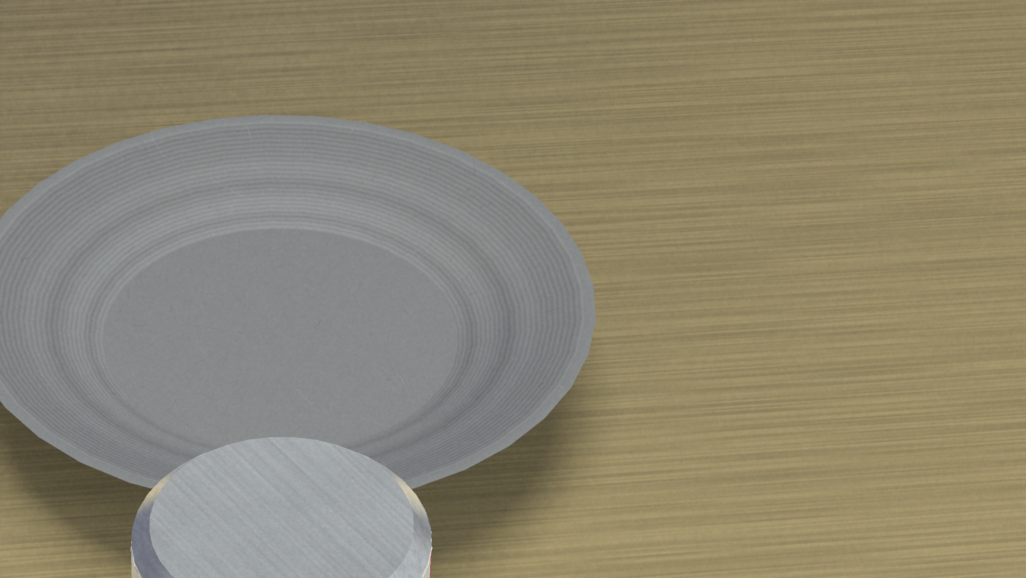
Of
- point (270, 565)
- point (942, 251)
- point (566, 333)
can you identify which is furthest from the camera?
point (942, 251)

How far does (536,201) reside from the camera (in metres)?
1.011

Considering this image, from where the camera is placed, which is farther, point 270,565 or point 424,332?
point 424,332

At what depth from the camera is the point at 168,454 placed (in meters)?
0.923

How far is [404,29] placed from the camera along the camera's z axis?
43.85 inches

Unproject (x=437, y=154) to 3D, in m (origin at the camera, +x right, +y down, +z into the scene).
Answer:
(-0.023, -0.041, 1.029)

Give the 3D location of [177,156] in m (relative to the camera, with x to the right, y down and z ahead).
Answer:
(-0.102, -0.040, 1.026)

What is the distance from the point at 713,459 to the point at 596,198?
0.126 metres

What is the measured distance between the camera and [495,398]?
0.947 m

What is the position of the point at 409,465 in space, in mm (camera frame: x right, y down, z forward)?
(-28, 48, 919)

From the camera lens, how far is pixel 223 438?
0.941m

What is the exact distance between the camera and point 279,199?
102.3cm

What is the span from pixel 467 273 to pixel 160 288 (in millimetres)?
91

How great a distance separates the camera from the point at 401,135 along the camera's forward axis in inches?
40.73

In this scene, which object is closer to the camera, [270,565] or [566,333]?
[270,565]

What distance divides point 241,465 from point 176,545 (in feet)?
0.097

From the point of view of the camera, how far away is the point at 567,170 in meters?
1.055

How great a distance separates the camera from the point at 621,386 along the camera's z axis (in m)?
0.973

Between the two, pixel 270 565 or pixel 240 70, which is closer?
pixel 270 565

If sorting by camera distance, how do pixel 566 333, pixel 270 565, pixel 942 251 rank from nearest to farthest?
pixel 270 565, pixel 566 333, pixel 942 251

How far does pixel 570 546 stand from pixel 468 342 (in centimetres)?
8.5

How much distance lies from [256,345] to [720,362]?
13.5 cm

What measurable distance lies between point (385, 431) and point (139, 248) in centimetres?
10.8
